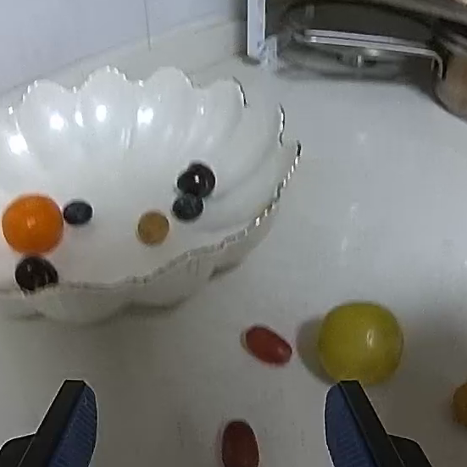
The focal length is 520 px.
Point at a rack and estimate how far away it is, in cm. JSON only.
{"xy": [429, 5], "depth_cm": 44.4}
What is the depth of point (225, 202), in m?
0.385
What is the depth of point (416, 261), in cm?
35.5
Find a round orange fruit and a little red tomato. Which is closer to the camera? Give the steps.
Round orange fruit: at (32, 223), depth ≈ 34.3 cm
Little red tomato: at (268, 346), depth ≈ 29.4 cm
Depths: 29.4 < 34.3
Closer: little red tomato
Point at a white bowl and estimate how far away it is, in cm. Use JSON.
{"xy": [132, 124], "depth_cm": 45.2}
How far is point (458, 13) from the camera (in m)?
0.432
